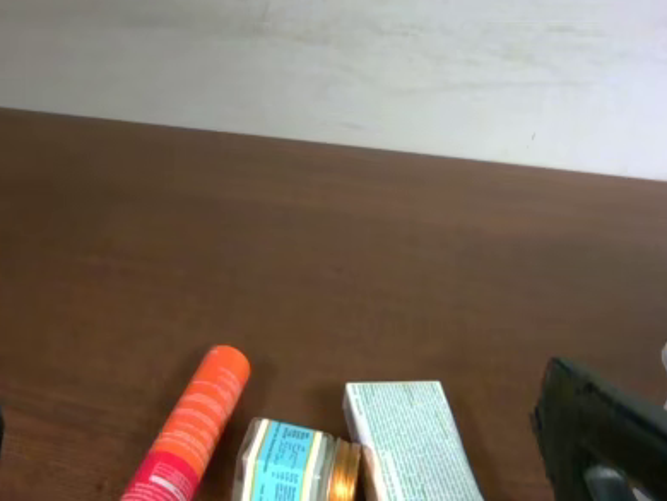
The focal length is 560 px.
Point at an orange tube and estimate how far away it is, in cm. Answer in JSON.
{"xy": [175, 464], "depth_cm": 24.4}
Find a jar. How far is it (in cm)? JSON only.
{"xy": [296, 464], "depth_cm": 23.8}
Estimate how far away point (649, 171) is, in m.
0.575
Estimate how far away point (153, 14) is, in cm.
61.0
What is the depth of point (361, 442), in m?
0.261
